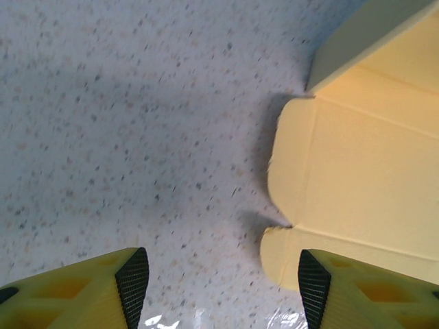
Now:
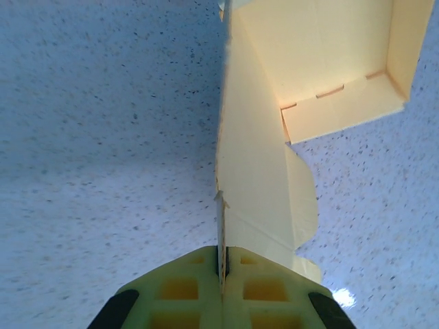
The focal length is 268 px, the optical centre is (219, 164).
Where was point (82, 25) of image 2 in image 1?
out of view
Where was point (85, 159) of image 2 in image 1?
[155, 78]
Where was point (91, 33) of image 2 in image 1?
out of view
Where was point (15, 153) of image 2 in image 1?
[64, 42]
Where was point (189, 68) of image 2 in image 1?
[304, 12]
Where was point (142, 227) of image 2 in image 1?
[207, 187]
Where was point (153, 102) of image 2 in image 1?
[255, 37]
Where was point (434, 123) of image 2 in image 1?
out of view
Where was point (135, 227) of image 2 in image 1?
[198, 185]
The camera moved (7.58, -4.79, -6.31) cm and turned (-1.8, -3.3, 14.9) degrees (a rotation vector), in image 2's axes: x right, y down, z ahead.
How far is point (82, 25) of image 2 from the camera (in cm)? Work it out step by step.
Match in image 1: out of view, so can't triangulate
Depth by eye: about 26.1 cm
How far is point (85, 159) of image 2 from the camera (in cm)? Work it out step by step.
Match in image 1: (155, 78)
Lens distortion: small
Without the rotation = (155, 78) rotated by (1.8, 3.3, -14.9) degrees = (150, 87)
Disparity in y = 87 - 159 = -72 px
Pixels from centre = 87 - 164 = -77 px
Depth = (focal length * move down - pixels from centre * move ahead) / disparity = (268 * (-4.79) - (-77) * (-6.31)) / (-72) = (-1283.72 - 485.87) / (-72) = -1769.59 / (-72) = 24.6 cm
